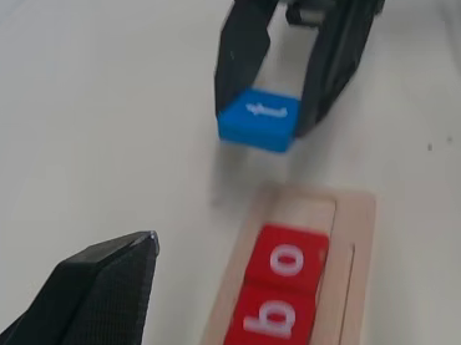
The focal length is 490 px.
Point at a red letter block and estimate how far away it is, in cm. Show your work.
Pixel: (269, 330)
Endpoints: (233, 318), (309, 334)
Span in pixels = √((309 − 233)² + (334 − 318)²) = 78 px
Real span ≈ 3.0 cm
Distance = focal length × real span ÷ span in pixels = 490 × 3.0 ÷ 78 = 18.8 cm
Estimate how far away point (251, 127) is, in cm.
19.2
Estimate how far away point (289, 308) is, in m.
0.192
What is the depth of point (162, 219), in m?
0.239
